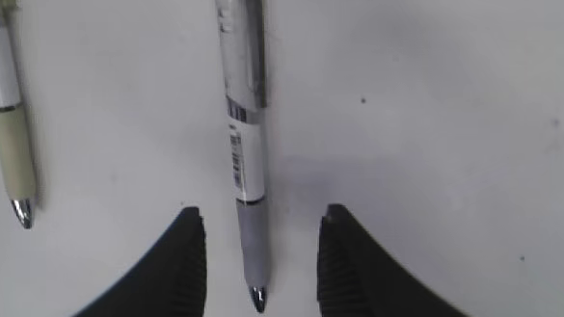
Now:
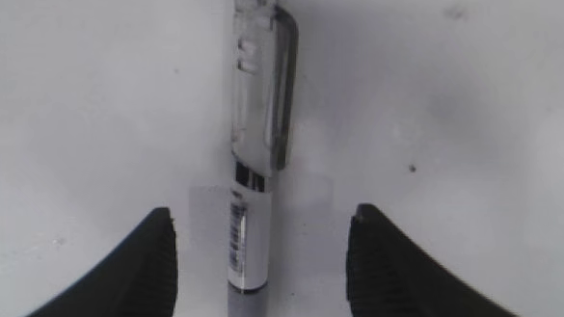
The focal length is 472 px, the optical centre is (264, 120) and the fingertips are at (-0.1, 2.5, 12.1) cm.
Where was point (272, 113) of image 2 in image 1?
[251, 65]
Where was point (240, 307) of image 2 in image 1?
[246, 215]
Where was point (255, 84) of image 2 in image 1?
[234, 41]
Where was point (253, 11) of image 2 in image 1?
out of view
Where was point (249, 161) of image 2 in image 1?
[238, 100]
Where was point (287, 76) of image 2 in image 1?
[258, 35]
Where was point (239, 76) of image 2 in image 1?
[222, 37]
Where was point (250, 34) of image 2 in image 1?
[226, 5]
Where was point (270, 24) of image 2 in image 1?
out of view
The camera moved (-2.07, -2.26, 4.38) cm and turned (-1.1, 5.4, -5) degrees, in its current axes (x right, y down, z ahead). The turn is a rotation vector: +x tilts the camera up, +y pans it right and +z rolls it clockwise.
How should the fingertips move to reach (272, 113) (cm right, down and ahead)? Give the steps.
In image 1: (251, 65)
Lens distortion: small
Without the rotation = (251, 65) rotated by (1.1, -5.4, 5) degrees = (212, 53)
Parallax in x = 212 - 272 = -60 px
Pixels from centre = 212 - 264 = -52 px
Depth = (focal length * move right - pixels from centre * move ahead) / parallax = (472 * (-2.07) - (-52) * 4.38) / (-60) = (-977.04 - (-227.76)) / (-60) = -749.28 / (-60) = 12.5 cm
Right of the camera = (x - centre x) * depth / focal length = (272 - 264) * 12.5 / 472 = 0.2 cm
Down from the camera = (y - centre y) * depth / focal length = (113 - 120) * 12.5 / 472 = -0.2 cm
Offset = (right, down, depth) - fingertips = (0.2, -0.2, 12.5) - (-0.1, 2.5, 12.1) = (0.3, -2.7, 0.4) cm
Between the fingers? no
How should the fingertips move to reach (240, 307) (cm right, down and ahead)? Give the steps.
In image 1: (246, 215)
Lens distortion: small
Without the rotation = (246, 215) rotated by (1.1, -5.4, 5) degrees = (193, 203)
Parallax in y = 203 - 307 = -104 px
Pixels from centre = 203 - 120 = 83 px
Depth = (focal length * move down - pixels from centre * move ahead) / parallax = (472 * (-2.26) - 83 * 4.38) / (-104) = (-1066.72 - 363.54) / (-104) = -1430.26 / (-104) = 13.8 cm
Right of the camera = (x - centre x) * depth / focal length = (240 - 264) * 13.8 / 472 = -0.7 cm
Down from the camera = (y - centre y) * depth / focal length = (307 - 120) * 13.8 / 472 = 5.5 cm
Offset = (right, down, depth) - fingertips = (-0.7, 5.5, 13.8) - (-0.1, 2.5, 12.1) = (-0.6, 3.0, 1.7) cm
Between the fingers? no
